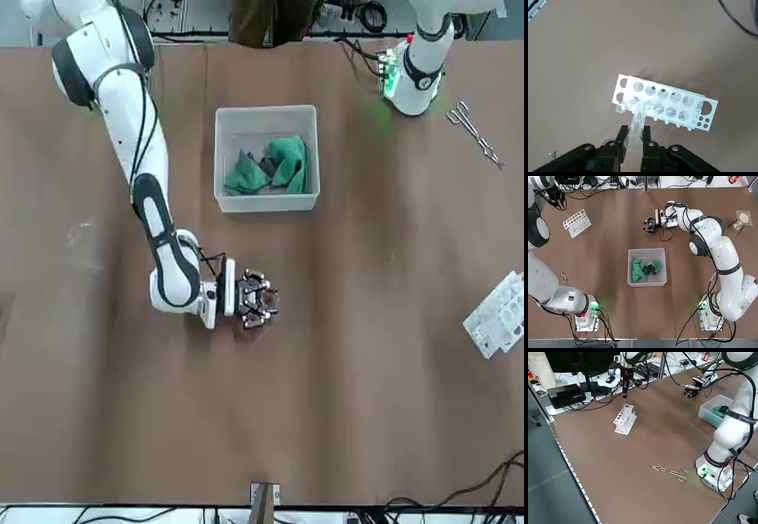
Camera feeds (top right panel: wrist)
What's the depth of the white rack located at (671, 104) in this frame in metres? Just the number. Answer: 0.301
Estimate the true distance between the white rack located at (671, 104) and the spot at pixel (561, 76). Measure in metres. Just the number. Answer: 0.362
Along the viewing direction, how far away is the spot at pixel (719, 33) in metres? Just the number. Answer: 0.374
I want to know how far the spot at pixel (685, 58) is from the camera. Measure in metres. Just the number. Answer: 0.389
What is the distance between the camera and the spot at pixel (623, 31) in metres? Just the number. Answer: 0.408
what depth is the spot at pixel (561, 76) at
Measure in metres. Just the number. Answer: 0.444
Find the distance between the spot at pixel (667, 77) and the camera. Measure in metres. Just the number. Answer: 0.398
